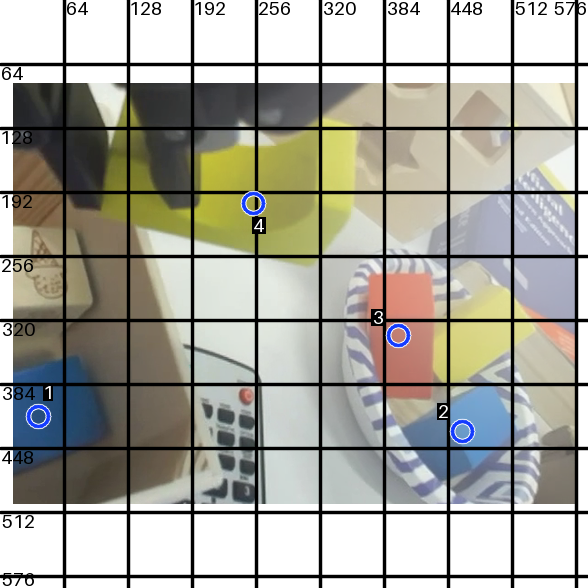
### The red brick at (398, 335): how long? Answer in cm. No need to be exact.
6

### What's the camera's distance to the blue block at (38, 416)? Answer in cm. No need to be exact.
21

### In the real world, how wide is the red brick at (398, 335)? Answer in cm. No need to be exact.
3

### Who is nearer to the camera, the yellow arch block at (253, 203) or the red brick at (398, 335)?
yellow arch block

